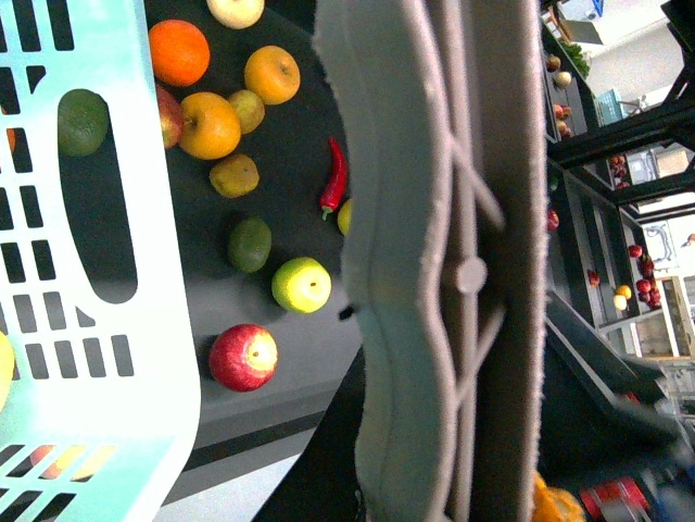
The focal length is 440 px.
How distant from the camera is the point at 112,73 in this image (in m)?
0.198

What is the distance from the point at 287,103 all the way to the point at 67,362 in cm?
56.1

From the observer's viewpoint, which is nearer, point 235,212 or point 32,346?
point 32,346

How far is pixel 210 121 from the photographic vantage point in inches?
20.12

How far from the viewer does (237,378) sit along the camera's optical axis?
0.490 m

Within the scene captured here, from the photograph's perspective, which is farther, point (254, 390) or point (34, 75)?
point (254, 390)

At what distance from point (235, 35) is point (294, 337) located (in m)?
0.459

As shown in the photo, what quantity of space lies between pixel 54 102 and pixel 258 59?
18.73 inches

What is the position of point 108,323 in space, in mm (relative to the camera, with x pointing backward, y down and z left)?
(-225, 31, 125)

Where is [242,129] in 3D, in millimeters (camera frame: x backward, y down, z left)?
(-594, -185, 143)

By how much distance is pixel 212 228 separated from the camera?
55.1 cm

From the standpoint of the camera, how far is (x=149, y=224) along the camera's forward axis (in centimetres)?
20.8

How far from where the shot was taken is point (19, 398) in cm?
23.9

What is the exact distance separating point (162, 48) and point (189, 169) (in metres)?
0.139

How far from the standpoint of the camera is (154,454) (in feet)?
0.692

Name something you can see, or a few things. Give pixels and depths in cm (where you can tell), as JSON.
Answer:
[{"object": "basket wall", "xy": [152, 326], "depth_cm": 22.8}, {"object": "handle", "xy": [434, 272]}]

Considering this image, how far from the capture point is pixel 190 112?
0.505m
